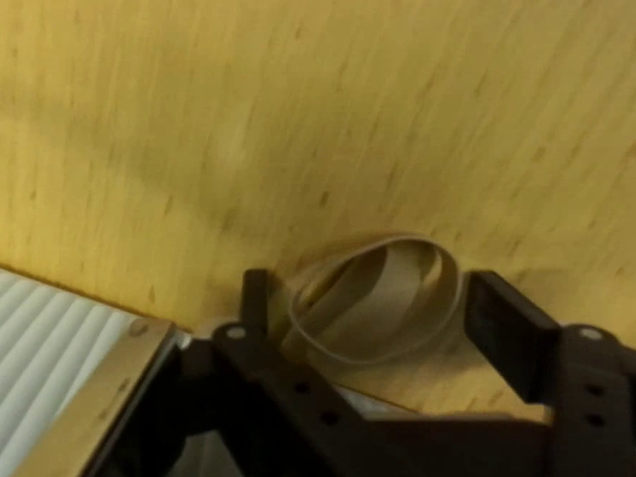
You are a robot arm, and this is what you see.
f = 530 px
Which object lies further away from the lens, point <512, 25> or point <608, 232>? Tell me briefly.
Depth comparison of point <512, 25> and point <608, 232>: the farther is point <608, 232>.
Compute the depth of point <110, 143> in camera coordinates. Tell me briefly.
The camera sees point <110, 143> at a depth of 14.6 centimeters.
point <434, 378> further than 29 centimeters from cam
no
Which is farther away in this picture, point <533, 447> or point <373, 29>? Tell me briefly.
Out of point <533, 447> and point <373, 29>, the one further from the camera is point <373, 29>.
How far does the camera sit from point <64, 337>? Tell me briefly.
The distance from the camera to point <64, 337> is 14.8 centimeters.
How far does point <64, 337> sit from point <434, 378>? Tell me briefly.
Between point <434, 378> and point <64, 337>, the distance is 12.0 centimeters.
